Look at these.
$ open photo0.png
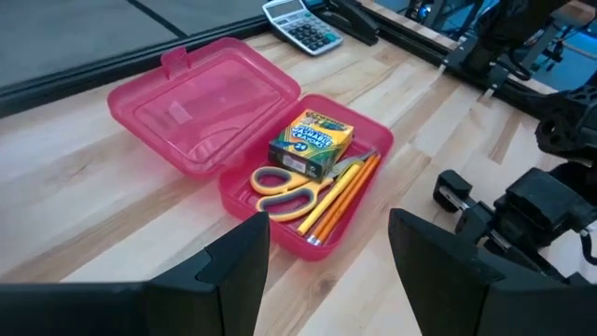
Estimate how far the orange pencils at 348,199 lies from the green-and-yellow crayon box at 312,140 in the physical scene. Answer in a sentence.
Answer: The 3D distance between the green-and-yellow crayon box at 312,140 and the orange pencils at 348,199 comes to 3.2 inches.
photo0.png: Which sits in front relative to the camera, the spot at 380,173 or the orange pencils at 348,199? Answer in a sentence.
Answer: Of the orange pencils at 348,199 and the spot at 380,173, the one nearer the lens is the orange pencils at 348,199.
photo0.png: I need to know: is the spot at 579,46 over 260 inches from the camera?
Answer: No
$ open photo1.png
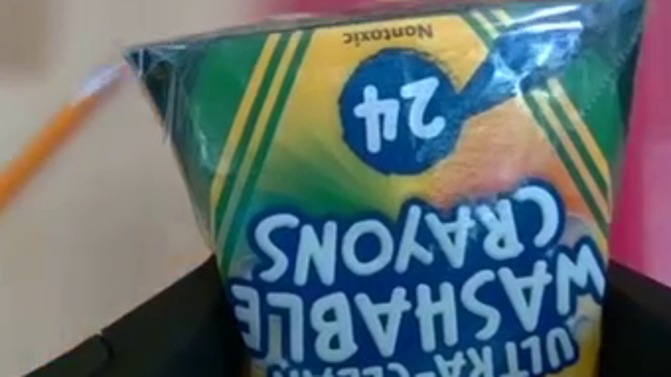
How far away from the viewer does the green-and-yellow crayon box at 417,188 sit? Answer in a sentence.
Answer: Seen from the camera, the green-and-yellow crayon box at 417,188 lies at a depth of 3.2 inches.
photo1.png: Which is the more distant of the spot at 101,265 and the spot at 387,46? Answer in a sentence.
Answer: From the camera's viewpoint, the farther of the spot at 101,265 and the spot at 387,46 is the spot at 101,265.
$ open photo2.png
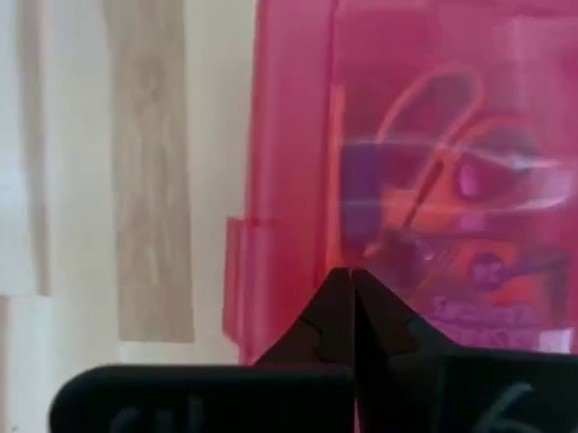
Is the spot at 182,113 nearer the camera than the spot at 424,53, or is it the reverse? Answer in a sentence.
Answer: Of the spot at 182,113 and the spot at 424,53, the lower depth value goes to the spot at 424,53.
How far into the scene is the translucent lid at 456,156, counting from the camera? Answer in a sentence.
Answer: The z-distance from the camera to the translucent lid at 456,156 is 7.5 inches.
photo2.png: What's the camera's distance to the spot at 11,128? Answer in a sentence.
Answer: The depth of the spot at 11,128 is 9.7 inches.
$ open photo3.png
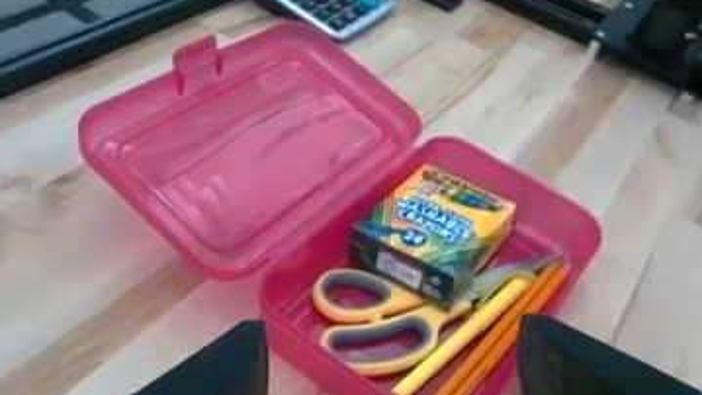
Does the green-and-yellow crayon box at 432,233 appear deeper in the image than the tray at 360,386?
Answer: Yes
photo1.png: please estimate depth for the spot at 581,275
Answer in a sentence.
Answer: The distance from the camera to the spot at 581,275 is 3.5 inches.
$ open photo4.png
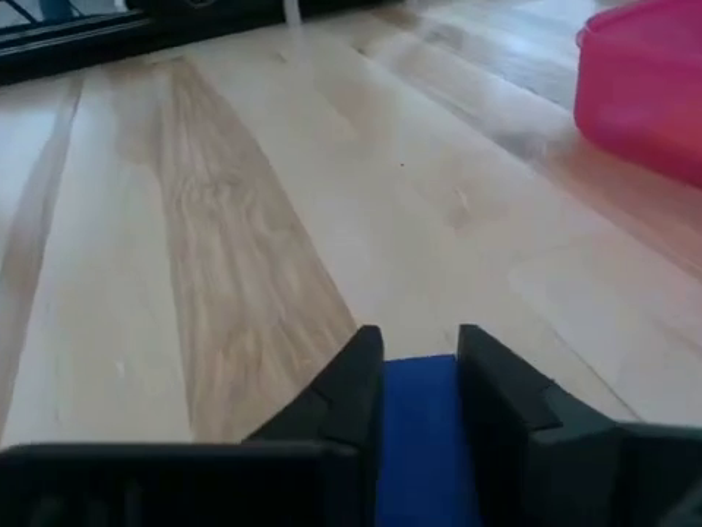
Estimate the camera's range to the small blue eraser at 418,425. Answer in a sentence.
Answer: The z-distance from the camera to the small blue eraser at 418,425 is 3.6 inches.
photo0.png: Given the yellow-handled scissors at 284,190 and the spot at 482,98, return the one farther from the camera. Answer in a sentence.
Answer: As for the yellow-handled scissors at 284,190 and the spot at 482,98, the farther away is the spot at 482,98.
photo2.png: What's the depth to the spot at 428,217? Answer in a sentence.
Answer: In camera coordinates, the spot at 428,217 has a depth of 7.6 inches.
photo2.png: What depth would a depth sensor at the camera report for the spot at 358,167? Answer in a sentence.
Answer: The scene depth at the spot at 358,167 is 7.6 inches.
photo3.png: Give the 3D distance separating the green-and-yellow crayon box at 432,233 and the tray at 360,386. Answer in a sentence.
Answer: The green-and-yellow crayon box at 432,233 and the tray at 360,386 are 4.5 inches apart.
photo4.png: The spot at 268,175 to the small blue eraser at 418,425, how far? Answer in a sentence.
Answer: A string stretched from the spot at 268,175 to the small blue eraser at 418,425 would measure 7.3 inches.
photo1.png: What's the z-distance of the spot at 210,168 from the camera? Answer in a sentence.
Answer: The spot at 210,168 lies at roughly 3.4 inches from the camera.
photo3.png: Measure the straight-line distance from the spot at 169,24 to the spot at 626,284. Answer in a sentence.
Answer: The 3D distance between the spot at 169,24 and the spot at 626,284 comes to 17.5 inches.
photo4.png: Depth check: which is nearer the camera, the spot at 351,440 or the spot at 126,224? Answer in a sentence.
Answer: Of the spot at 351,440 and the spot at 126,224, nearest the camera position is the spot at 351,440.
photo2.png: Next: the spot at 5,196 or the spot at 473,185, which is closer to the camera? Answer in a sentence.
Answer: Between the spot at 473,185 and the spot at 5,196, the nearer to the camera turns out to be the spot at 473,185.
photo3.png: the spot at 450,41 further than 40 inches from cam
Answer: No
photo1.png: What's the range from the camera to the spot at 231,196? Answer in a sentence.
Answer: From the lens, the spot at 231,196 is about 3.4 inches away.
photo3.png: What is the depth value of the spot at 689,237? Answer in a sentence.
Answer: From the lens, the spot at 689,237 is about 19.8 inches away.
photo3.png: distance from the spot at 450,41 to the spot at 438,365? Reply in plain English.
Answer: Straight-line distance, the spot at 450,41 to the spot at 438,365: 16.0 inches.
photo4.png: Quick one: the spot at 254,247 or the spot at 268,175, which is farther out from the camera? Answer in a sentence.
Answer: Given the spot at 268,175 and the spot at 254,247, the farther one from the lens is the spot at 268,175.
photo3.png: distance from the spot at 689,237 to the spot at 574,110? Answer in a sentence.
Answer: In the real scene, the spot at 689,237 and the spot at 574,110 are separated by 6.6 inches, point to point.
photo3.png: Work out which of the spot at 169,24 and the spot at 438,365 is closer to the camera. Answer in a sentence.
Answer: Out of the spot at 169,24 and the spot at 438,365, closest to the camera is the spot at 438,365.
